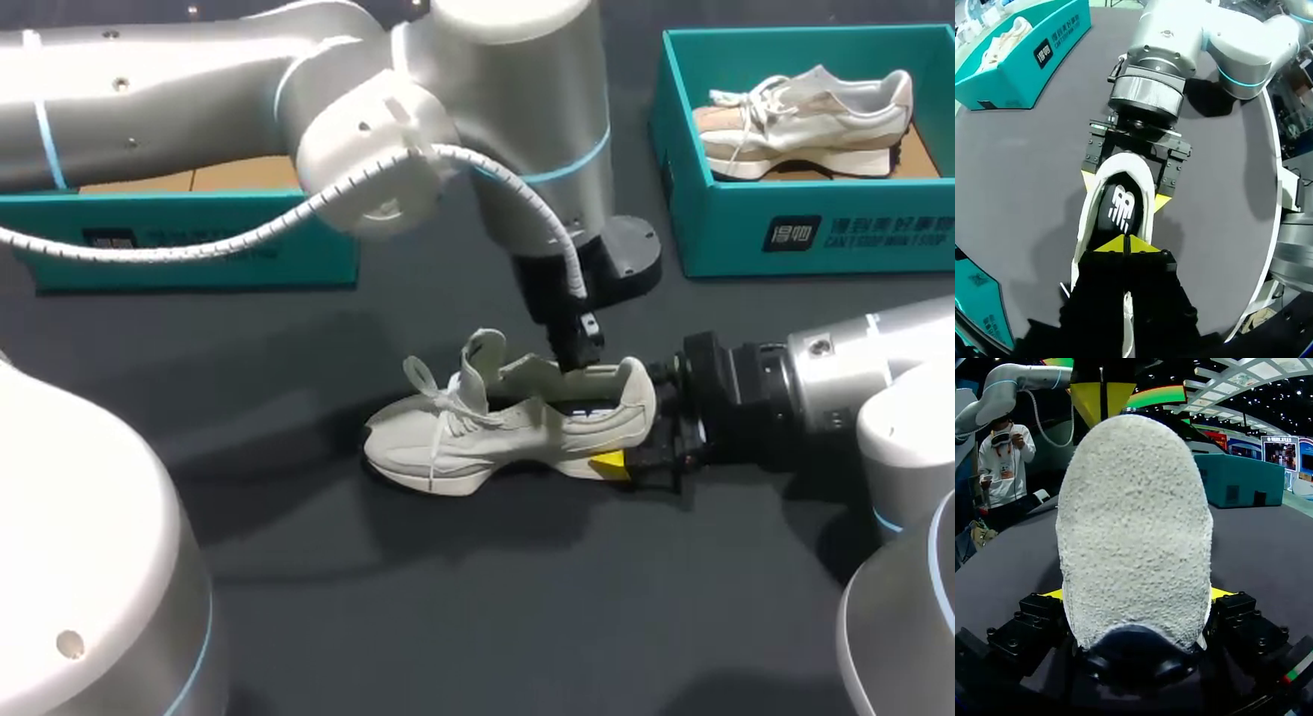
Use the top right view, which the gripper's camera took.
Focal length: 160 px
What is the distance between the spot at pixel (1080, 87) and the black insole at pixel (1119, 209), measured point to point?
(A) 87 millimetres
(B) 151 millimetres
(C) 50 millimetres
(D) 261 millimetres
D

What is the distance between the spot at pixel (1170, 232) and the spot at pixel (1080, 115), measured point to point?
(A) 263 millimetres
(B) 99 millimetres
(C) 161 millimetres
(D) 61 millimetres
A

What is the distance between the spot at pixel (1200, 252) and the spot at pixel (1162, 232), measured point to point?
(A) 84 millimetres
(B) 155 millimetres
A

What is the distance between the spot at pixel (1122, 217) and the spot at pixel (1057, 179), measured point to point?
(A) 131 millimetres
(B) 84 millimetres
A

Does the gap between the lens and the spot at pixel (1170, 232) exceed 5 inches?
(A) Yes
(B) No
A

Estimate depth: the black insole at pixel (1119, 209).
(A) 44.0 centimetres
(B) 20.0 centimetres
B

